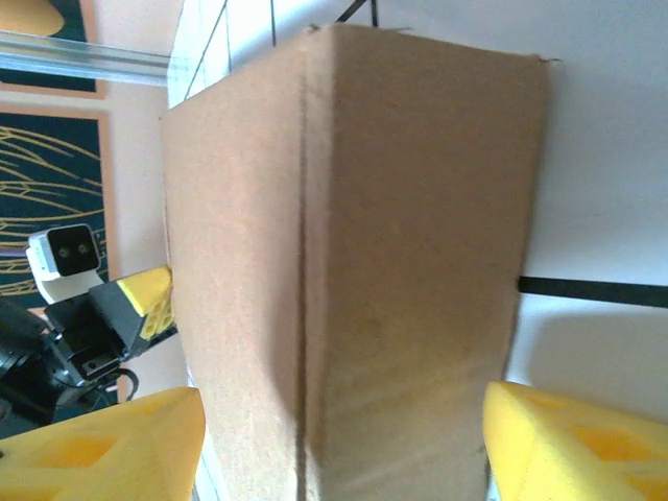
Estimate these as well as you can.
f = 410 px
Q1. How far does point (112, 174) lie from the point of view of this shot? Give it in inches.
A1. 27.2

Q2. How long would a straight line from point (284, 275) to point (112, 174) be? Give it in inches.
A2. 28.0

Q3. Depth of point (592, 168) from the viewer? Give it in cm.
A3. 8.2

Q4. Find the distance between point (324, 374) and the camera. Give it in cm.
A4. 8.1

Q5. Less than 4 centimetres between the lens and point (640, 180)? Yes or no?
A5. no

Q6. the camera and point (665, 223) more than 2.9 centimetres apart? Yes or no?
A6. yes

